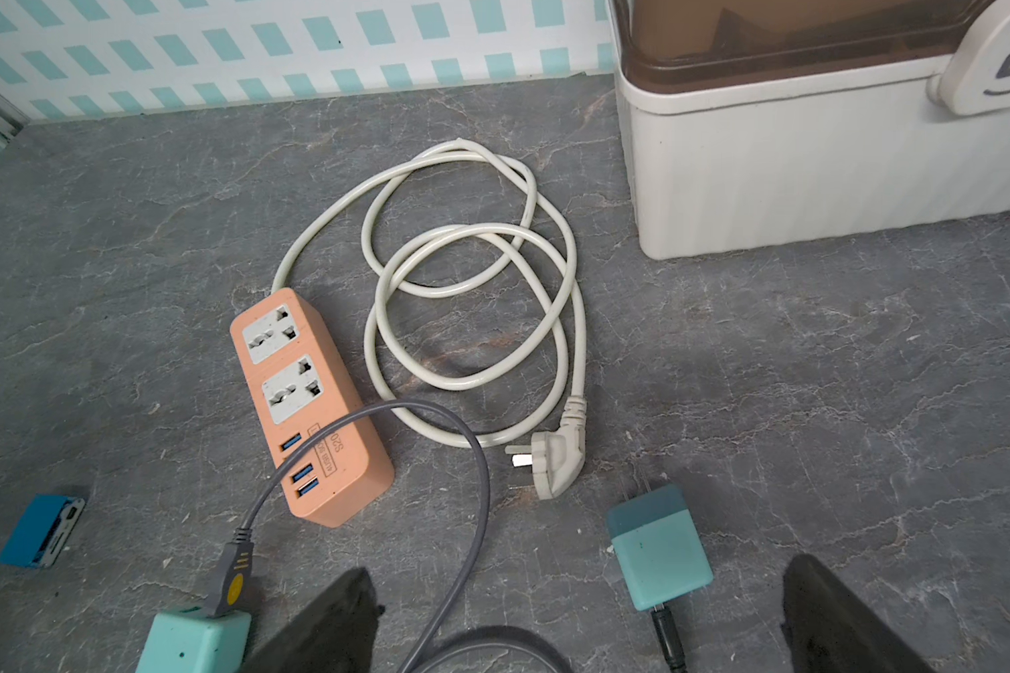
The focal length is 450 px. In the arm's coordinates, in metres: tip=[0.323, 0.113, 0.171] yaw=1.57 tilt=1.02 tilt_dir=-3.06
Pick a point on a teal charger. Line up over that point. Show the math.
Teal charger: pixel (660, 554)
Going straight down, the gripper lands at: (615, 628)
Gap right in the image ≈ 0.025 m
Gap up in the image ≈ 0.029 m
Image right, in the arm's axes = (cos(yaw), sin(yaw)) = (cos(1.57), sin(1.57)) = (0.001, 1.000)
Image up, in the arm's axes = (-sin(yaw), cos(yaw)) = (-1.000, 0.001)
Move = gap right × image right + gap up × image up = 0.025 × (0.001, 1.000) + 0.029 × (-1.000, 0.001) = (-0.029, 0.025) m
Goal = tip + move = (0.323, 0.113) + (-0.029, 0.025) = (0.294, 0.138) m
Length of the move = √((-0.029)² + 0.025²) = 0.038 m
Lined up before the move (within 0.02 m)? 0.038 ≥ 0.02, so no
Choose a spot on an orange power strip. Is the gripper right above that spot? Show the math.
Orange power strip: pixel (294, 367)
Going straight down, the gripper lands at: (615, 628)
Gap right in the image ≈ -0.202 m
Gap up in the image ≈ 0.136 m
Image right, in the arm's axes = (cos(yaw), sin(yaw)) = (cos(1.57), sin(1.57)) = (0.001, 1.000)
Image up, in the arm's axes = (-sin(yaw), cos(yaw)) = (-1.000, 0.001)
Move = gap right × image right + gap up × image up = -0.202 × (0.001, 1.000) + 0.136 × (-1.000, 0.001) = (-0.136, -0.202) m
Goal = tip + move = (0.323, 0.113) + (-0.136, -0.202) = (0.187, -0.089) m
Length of the move = √((-0.136)² + (-0.202)²) = 0.244 m
Lined up (within 0.02 m)? 0.244 ≥ 0.02, so no
